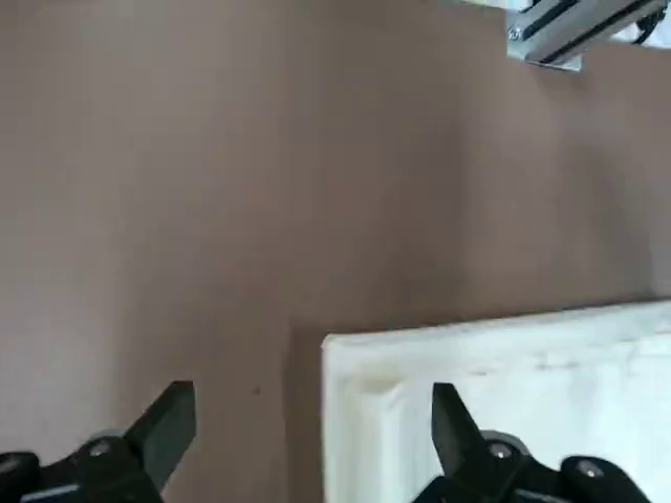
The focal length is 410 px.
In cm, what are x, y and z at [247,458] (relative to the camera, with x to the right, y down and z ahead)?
(-6.1, 13.8, 27.6)

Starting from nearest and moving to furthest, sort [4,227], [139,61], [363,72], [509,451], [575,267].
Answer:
1. [509,451]
2. [4,227]
3. [139,61]
4. [363,72]
5. [575,267]

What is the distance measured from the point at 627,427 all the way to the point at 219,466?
0.350m

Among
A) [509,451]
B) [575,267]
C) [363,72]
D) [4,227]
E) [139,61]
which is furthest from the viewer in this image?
[575,267]

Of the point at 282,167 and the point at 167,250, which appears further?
the point at 282,167

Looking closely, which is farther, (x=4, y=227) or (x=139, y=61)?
(x=139, y=61)

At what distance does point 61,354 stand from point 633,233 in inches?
18.40

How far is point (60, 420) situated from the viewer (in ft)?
0.811

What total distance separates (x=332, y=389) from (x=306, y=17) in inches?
10.53

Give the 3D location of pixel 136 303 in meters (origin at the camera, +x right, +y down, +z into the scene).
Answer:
(-0.129, 0.030, 0.260)

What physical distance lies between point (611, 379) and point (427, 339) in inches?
7.41

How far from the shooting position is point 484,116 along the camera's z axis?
33.2 cm

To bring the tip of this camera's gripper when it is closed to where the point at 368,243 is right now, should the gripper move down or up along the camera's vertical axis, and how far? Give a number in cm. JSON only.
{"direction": "up", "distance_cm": 6.1}

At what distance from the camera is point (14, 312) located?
24.2cm

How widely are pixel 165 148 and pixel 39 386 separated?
166 mm

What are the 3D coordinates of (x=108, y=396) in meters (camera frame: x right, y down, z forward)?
(-0.144, 0.088, 0.254)

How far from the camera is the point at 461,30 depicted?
0.328 metres

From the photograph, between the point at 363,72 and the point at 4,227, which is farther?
the point at 363,72

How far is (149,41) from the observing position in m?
0.265

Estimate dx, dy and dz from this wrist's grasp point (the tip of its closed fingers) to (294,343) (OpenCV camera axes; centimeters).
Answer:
(-2.2, 1.0, 13.1)

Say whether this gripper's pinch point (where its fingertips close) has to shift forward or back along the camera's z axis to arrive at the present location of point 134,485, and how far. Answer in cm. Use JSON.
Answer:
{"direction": "back", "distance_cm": 7.9}

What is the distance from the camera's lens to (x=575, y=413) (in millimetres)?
343

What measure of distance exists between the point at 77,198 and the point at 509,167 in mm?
319

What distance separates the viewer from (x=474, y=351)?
315 millimetres

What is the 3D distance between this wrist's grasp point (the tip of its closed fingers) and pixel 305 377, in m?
0.138

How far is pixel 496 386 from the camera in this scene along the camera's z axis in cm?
32.1

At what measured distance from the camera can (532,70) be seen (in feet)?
1.133
